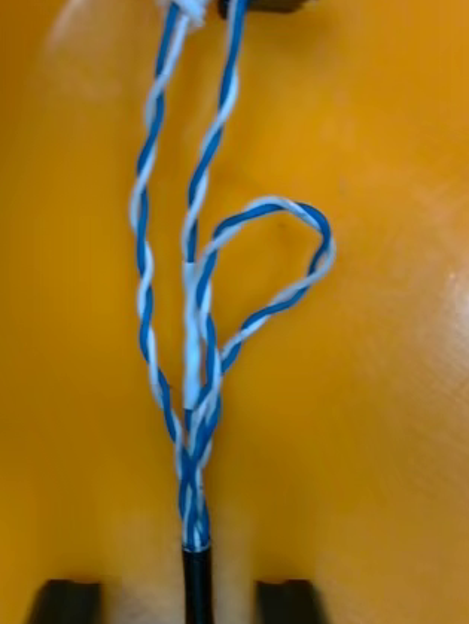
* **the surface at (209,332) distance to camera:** 0.090 metres
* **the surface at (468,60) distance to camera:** 0.086 metres
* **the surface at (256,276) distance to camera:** 0.090 metres
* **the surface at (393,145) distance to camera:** 0.088 metres
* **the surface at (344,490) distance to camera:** 0.099 metres
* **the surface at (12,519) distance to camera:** 0.097 metres
